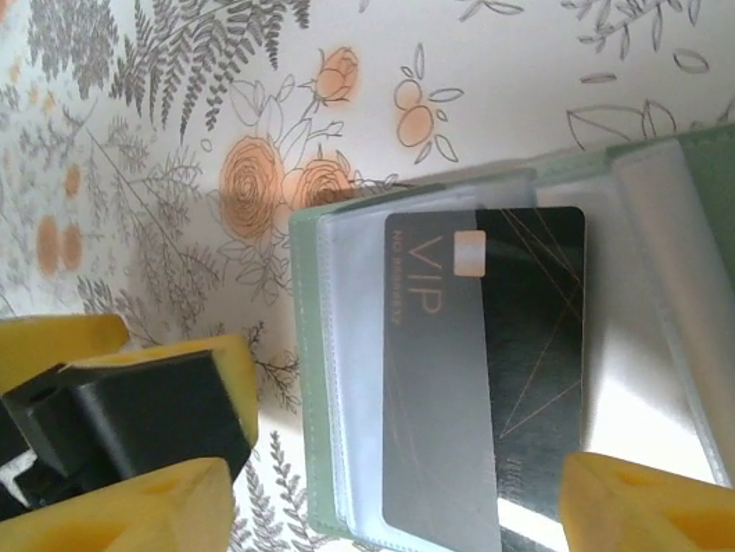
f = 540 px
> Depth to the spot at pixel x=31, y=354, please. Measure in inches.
About 9.1 inches.
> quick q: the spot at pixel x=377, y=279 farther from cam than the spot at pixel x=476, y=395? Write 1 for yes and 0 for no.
1
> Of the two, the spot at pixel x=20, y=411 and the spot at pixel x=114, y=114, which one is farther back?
The spot at pixel x=114, y=114.
